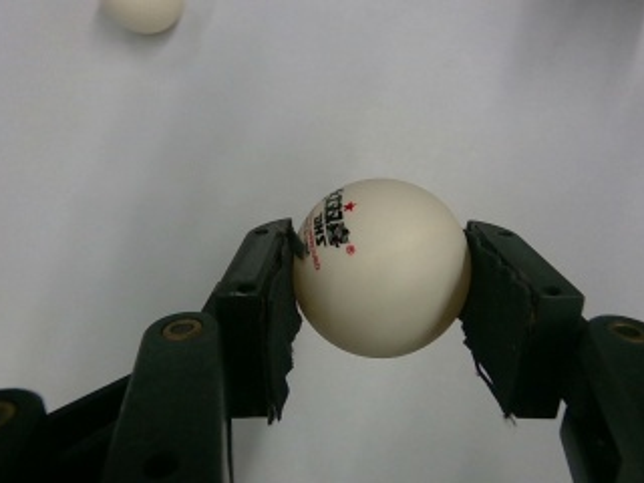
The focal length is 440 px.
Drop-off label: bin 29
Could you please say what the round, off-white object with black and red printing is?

A ping-pong ball

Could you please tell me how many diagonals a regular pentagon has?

A regular pentagon has five diagonals.

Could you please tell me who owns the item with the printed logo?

I can't tell who owns it from the photo.

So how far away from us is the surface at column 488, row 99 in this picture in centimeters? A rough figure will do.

Its depth is about 23 centimetres.

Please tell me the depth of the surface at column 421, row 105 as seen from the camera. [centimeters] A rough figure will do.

23 centimetres, roughly.

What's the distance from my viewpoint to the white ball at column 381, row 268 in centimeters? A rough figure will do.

Maybe 8 centimetres.

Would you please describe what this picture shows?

A dark gripper holds a white ping-pong ball with black and red printing above a pale surface, with part of another pale ball visible at the top left.

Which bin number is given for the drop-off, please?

Bin 29

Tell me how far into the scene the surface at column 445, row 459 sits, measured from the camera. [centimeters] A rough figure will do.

Roughly 21 centimetres.

